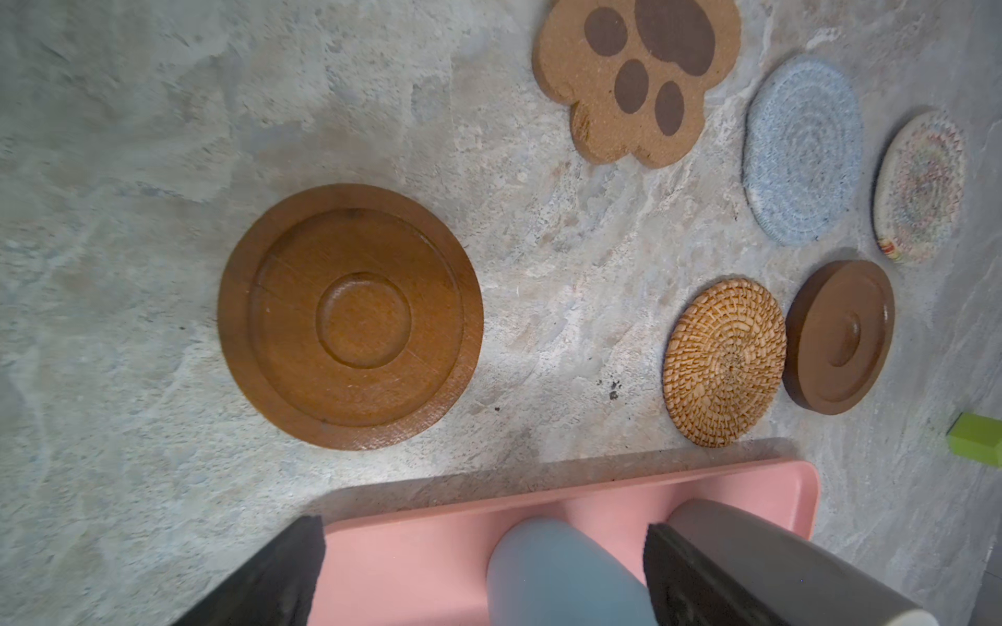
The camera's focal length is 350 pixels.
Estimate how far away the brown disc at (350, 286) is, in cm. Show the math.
True span ≈ 11.1 cm
Edge pixels: (350, 184), (350, 449)
Span in the image = 449 − 184 = 265 px
Distance = focal length × true span / span in the image = 350 × 11.1 / 265 = 14.7 cm
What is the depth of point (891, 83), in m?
0.264
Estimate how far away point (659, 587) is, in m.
0.085
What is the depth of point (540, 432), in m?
0.206
